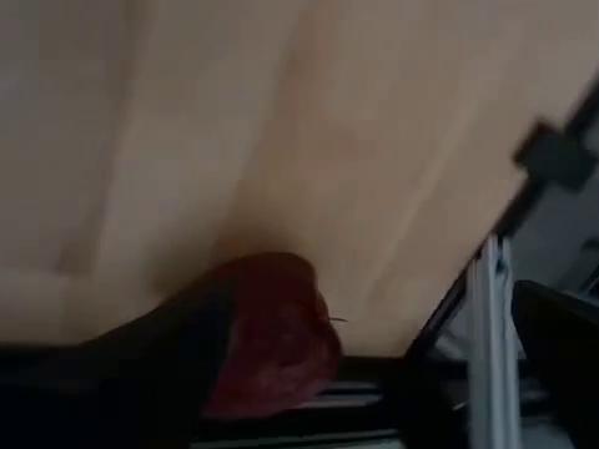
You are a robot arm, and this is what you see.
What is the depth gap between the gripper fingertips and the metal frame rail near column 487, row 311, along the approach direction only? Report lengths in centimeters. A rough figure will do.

About 11 centimetres along the axis.

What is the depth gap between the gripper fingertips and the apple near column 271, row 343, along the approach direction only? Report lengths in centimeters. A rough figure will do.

About 4 centimetres along the axis.

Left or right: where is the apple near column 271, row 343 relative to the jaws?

Left, that's it.

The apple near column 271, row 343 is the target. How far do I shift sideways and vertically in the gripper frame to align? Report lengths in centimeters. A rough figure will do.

To line the gripper up with the apple near column 271, row 343 in its own frame, it should move 4 centimetres to the left and 4 centimetres down.

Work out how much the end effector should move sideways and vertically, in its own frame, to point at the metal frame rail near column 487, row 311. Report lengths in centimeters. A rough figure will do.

Shift 8 centimetres to the right and 7 centimetres down.

